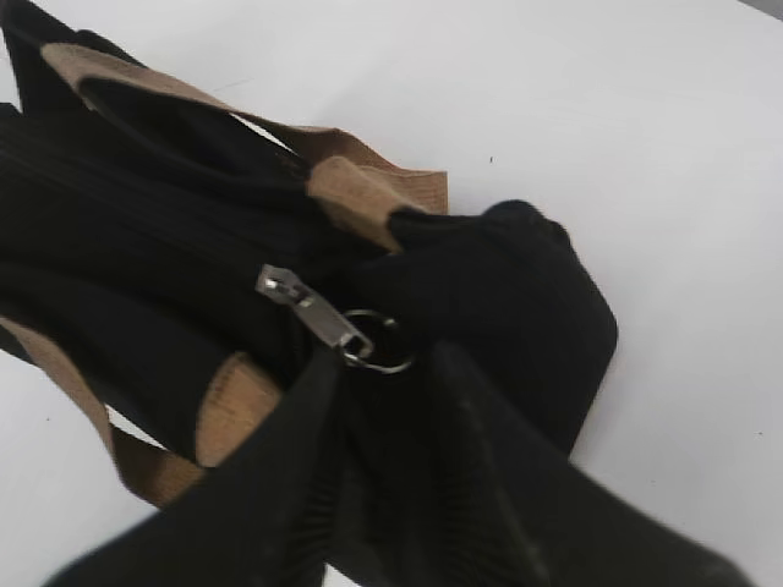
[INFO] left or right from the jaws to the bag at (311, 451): left
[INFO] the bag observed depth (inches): 3.3
